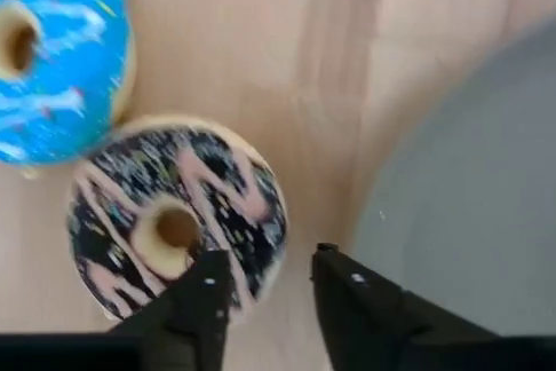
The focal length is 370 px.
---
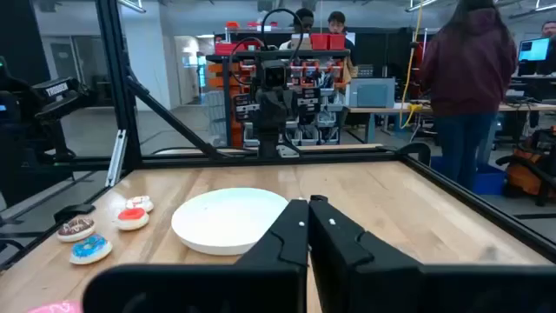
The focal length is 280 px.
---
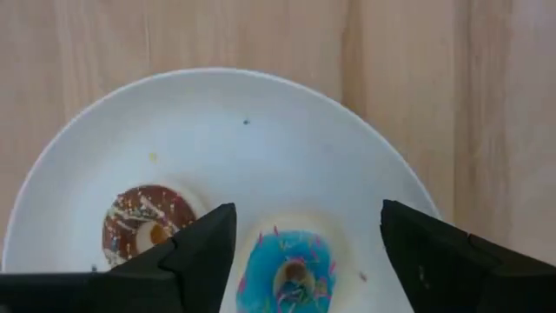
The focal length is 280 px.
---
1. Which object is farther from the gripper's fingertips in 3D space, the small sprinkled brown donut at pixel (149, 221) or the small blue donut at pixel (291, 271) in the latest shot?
The small sprinkled brown donut
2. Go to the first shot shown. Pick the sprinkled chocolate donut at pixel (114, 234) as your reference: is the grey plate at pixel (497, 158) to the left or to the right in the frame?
Right
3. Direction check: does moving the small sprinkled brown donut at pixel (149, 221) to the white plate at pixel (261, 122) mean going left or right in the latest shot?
Right
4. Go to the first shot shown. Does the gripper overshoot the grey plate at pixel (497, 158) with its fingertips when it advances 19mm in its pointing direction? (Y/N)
N
